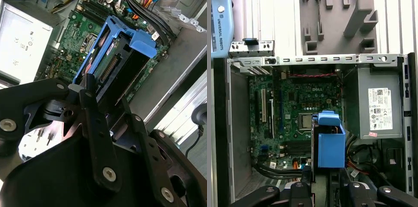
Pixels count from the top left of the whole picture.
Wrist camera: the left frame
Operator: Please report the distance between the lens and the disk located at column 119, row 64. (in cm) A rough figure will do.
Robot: Approximately 13 cm.
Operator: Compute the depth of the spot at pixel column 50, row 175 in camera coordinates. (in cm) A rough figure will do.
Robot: It's about 6 cm away.
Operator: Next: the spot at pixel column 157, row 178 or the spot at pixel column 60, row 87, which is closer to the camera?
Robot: That would be the spot at pixel column 157, row 178.
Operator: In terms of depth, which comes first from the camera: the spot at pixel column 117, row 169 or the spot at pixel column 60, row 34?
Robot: Going with the spot at pixel column 117, row 169.
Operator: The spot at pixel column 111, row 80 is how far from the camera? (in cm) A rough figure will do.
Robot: Roughly 13 cm.
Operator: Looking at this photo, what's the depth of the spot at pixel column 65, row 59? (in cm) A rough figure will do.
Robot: Approximately 43 cm.
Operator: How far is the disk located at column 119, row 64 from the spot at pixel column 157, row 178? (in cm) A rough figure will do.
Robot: Estimated: 8 cm.
